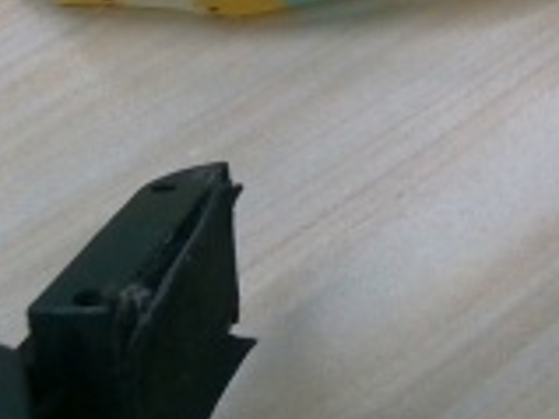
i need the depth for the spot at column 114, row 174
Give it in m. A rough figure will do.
It's roughly 0.14 meters from the lens.
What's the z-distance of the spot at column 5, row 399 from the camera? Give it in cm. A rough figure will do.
7 centimeters, roughly.
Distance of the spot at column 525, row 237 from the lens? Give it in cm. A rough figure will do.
I'd estimate 12 centimeters.
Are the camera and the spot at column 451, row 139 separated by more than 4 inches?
yes
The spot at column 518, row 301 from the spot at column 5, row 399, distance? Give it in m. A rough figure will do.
Looks like 0.08 meters.
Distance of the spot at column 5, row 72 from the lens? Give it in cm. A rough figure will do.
It's about 15 centimeters away.
